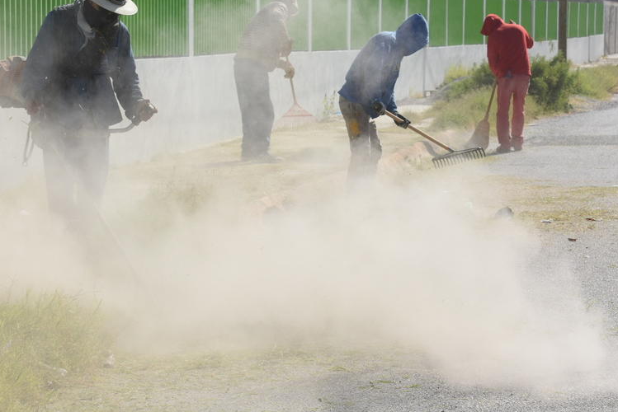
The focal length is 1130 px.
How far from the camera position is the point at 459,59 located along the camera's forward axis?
28.1 m

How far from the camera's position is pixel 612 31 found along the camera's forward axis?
55.0 meters

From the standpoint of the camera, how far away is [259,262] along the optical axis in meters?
6.56

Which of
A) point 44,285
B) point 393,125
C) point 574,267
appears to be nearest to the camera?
point 44,285

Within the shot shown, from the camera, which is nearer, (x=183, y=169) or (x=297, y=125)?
(x=183, y=169)

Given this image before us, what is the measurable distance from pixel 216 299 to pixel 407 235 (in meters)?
2.19

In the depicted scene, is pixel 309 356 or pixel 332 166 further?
pixel 332 166

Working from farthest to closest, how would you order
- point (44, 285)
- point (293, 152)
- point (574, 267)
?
point (293, 152)
point (574, 267)
point (44, 285)

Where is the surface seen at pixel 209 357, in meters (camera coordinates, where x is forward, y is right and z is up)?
(4.87, -0.43, -0.65)

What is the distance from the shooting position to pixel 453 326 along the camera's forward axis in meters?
5.24

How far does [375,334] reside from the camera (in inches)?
205

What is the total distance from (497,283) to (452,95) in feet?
44.4

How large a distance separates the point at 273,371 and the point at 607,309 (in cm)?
196

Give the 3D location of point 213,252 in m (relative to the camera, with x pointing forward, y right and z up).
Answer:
(6.77, -0.58, -0.28)

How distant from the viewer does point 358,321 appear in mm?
5374

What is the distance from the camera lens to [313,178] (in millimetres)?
9741

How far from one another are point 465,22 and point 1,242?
2327cm

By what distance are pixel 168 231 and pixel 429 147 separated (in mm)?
5690

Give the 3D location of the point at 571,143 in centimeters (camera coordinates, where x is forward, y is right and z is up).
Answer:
(1397, 324, 77)

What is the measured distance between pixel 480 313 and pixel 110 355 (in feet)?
5.99

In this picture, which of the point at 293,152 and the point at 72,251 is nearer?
the point at 72,251

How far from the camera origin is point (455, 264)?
6.59 m

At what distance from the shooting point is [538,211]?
892 centimetres
